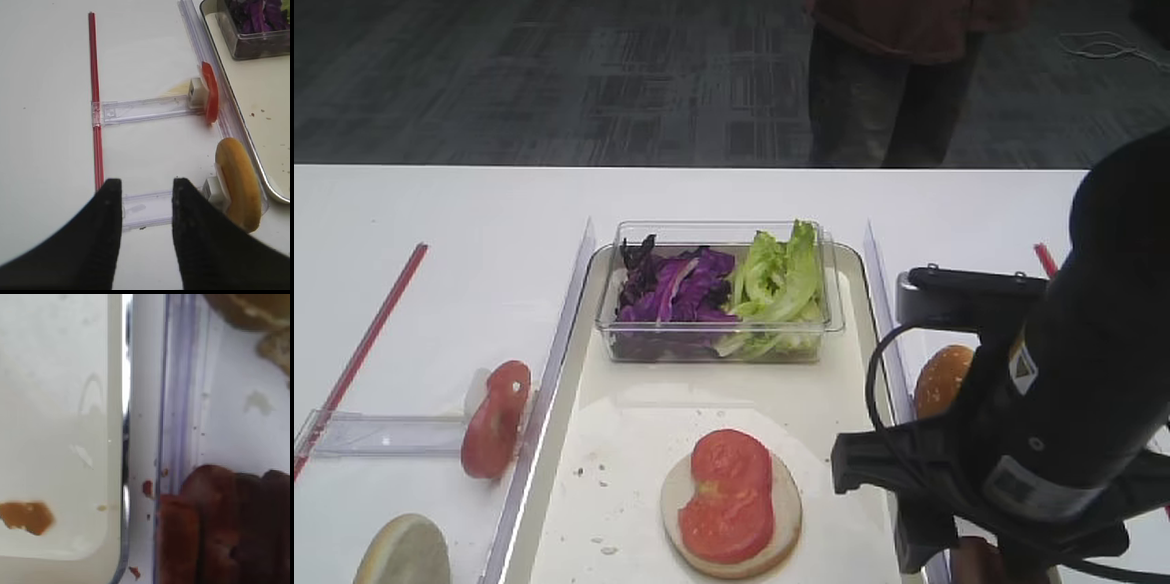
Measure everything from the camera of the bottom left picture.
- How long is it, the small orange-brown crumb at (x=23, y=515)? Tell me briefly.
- It measures roughly 24 mm.
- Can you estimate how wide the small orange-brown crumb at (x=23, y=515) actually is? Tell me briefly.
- About 13 mm, judging by the image.
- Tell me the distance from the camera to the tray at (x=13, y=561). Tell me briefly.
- 206 mm from the camera.
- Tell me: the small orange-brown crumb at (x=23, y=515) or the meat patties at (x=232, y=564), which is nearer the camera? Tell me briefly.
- The meat patties sit closer.
